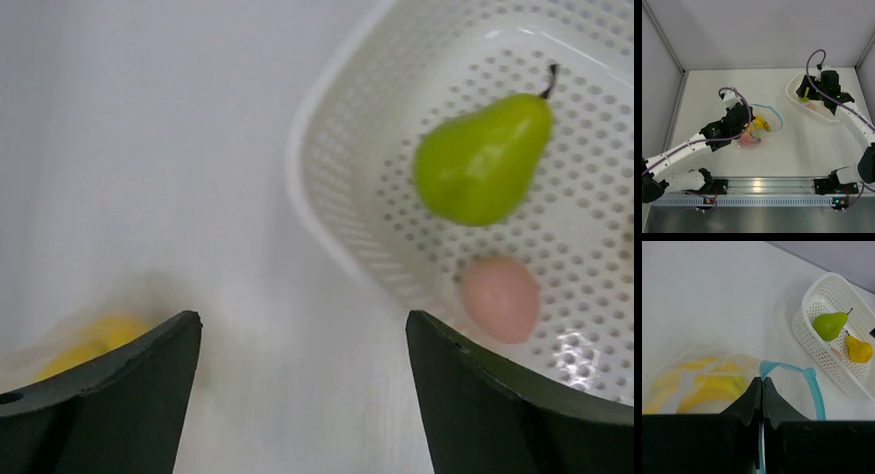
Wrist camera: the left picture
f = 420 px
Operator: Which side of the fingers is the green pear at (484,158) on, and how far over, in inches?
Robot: Roughly 4.2 in to the right.
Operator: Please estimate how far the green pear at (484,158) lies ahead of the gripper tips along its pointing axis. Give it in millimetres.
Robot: Around 129 mm forward.
